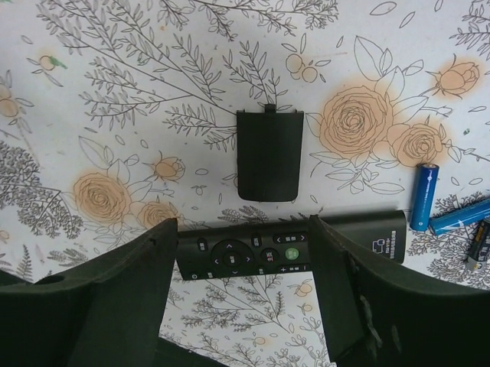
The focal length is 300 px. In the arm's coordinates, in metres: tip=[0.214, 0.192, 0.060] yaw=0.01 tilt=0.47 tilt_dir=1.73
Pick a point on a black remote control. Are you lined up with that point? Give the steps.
Black remote control: pixel (274, 248)
Going straight down, the gripper lands at: (248, 189)
Offset right in the picture: about 0.018 m
Offset up in the picture: about -0.038 m
Picture right, in the arm's axes = (cos(yaw), sin(yaw)) = (cos(0.01), sin(0.01)) = (1.000, 0.010)
Picture up, in the arm's axes = (-sin(yaw), cos(yaw)) = (-0.010, 1.000)
Move = offset right * picture right + offset up * picture up = 0.018 * (1.000, 0.010) + (-0.038) * (-0.010, 1.000) = (0.018, -0.038) m
Goal = tip + move = (0.214, 0.192) + (0.018, -0.038) = (0.232, 0.154) m
Length of the move = sqrt(0.018^2 + (-0.038)^2) = 0.042 m
Lined up (within 0.02 m)? 0.042 >= 0.02, so no
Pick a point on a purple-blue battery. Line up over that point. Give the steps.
Purple-blue battery: pixel (427, 172)
Going straight down, the gripper lands at: (248, 189)
Offset right in the picture: about 0.104 m
Offset up in the picture: about 0.016 m
Picture right, in the arm's axes = (cos(yaw), sin(yaw)) = (cos(0.01), sin(0.01)) = (1.000, 0.010)
Picture up, in the arm's axes = (-sin(yaw), cos(yaw)) = (-0.010, 1.000)
Move = offset right * picture right + offset up * picture up = 0.104 * (1.000, 0.010) + 0.016 * (-0.010, 1.000) = (0.104, 0.017) m
Goal = tip + move = (0.214, 0.192) + (0.104, 0.017) = (0.318, 0.209) m
Length of the move = sqrt(0.104^2 + 0.017^2) = 0.105 m
Already lined up (within 0.02 m)? 0.105 >= 0.02, so no
